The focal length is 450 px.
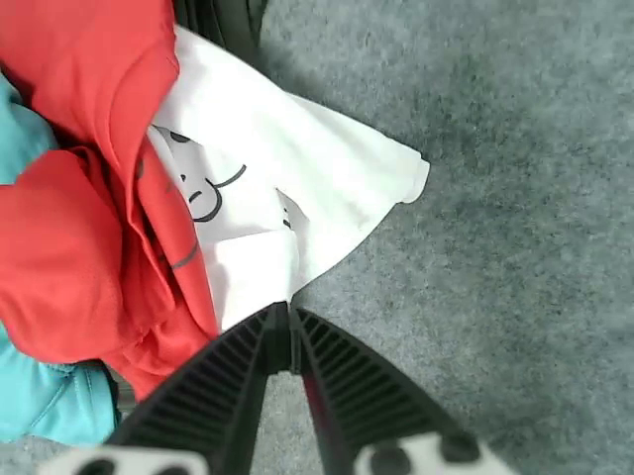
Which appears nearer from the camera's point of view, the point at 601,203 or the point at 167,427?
the point at 167,427

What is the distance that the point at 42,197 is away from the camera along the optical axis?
0.18 metres

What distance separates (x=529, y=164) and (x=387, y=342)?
5.14 inches

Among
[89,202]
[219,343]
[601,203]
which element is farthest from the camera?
[601,203]

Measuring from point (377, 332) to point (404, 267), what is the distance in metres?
0.04

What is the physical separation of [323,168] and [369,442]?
0.17 m

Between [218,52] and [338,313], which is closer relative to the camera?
[218,52]

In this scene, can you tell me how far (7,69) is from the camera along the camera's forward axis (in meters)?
0.22

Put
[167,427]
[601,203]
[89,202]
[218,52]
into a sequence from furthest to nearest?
[601,203] → [218,52] → [89,202] → [167,427]

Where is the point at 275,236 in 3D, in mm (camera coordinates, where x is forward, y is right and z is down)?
(226, -21, -1)

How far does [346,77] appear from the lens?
0.861 feet

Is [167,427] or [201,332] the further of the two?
[201,332]

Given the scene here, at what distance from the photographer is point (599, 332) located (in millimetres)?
254

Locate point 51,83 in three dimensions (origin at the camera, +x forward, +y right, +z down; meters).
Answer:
(0.199, -0.118, -0.069)

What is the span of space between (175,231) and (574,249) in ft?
0.71

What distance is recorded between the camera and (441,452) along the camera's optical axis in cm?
7.3

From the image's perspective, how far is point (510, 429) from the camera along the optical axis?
0.850ft

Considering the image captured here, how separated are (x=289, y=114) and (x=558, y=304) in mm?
184

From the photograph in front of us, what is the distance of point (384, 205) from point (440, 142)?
0.05 meters

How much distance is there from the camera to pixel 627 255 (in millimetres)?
251

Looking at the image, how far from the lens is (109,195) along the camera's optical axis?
0.21 metres

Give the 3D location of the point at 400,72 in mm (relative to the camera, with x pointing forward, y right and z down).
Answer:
(260, 49, -96)

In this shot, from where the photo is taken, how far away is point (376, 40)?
0.26 m
